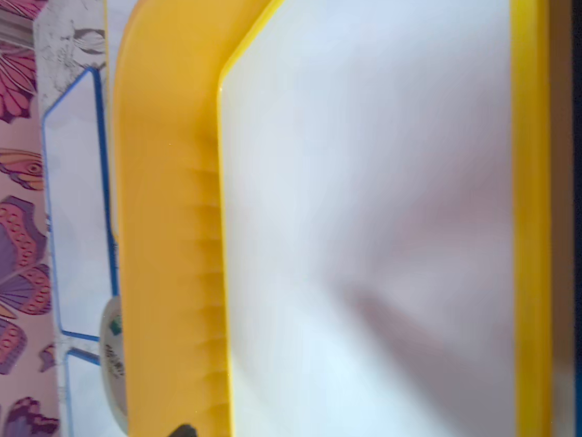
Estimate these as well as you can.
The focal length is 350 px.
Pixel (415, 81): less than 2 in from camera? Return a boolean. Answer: False
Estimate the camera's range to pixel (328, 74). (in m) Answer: 0.146 m
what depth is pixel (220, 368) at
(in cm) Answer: 24.4 cm
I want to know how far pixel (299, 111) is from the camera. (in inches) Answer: 6.5 in
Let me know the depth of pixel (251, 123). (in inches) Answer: 8.2 in
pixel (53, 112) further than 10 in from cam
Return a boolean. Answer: True
